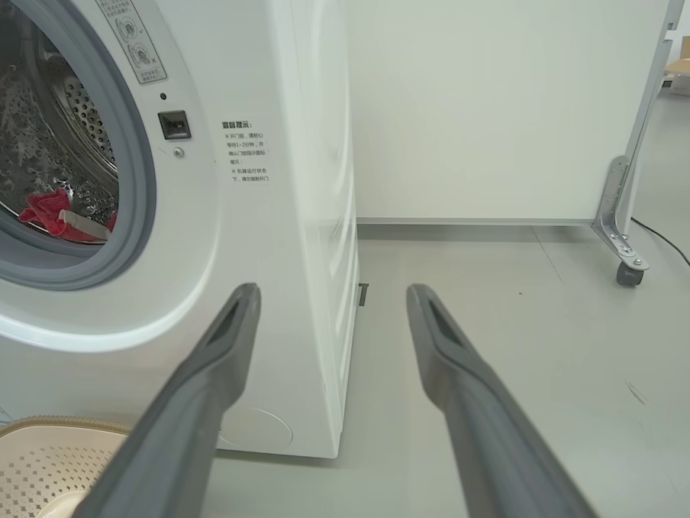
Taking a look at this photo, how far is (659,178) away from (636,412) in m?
1.001

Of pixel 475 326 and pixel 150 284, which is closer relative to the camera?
pixel 150 284

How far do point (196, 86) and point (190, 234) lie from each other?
0.128 m

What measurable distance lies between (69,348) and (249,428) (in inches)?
8.88

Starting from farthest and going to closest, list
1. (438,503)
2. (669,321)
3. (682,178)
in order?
(682,178) > (669,321) > (438,503)

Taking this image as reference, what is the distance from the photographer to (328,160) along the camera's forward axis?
0.384m

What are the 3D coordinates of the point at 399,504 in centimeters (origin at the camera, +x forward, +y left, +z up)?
(45.4, -6.5, -29.6)

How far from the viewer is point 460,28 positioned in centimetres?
68.4

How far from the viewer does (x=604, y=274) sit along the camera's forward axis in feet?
2.734

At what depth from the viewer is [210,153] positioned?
27.1 centimetres

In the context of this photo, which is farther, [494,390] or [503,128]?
[503,128]

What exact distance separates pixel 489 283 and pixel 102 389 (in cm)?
72.3

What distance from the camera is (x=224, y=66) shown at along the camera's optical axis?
0.733 feet

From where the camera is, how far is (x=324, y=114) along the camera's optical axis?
364 millimetres

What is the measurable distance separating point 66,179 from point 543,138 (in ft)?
2.920

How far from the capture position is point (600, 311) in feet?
2.425

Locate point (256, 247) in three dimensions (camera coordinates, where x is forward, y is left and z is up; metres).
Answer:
(0.297, 0.071, 0.009)

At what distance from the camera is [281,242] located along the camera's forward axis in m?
0.293

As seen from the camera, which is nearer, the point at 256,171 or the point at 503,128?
the point at 256,171

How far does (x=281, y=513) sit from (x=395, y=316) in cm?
39.3

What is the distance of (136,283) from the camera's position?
0.353 m

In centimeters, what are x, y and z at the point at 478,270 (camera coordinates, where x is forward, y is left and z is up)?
(86.0, -29.5, -2.5)

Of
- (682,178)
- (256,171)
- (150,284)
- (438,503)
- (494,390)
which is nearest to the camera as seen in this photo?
(494,390)
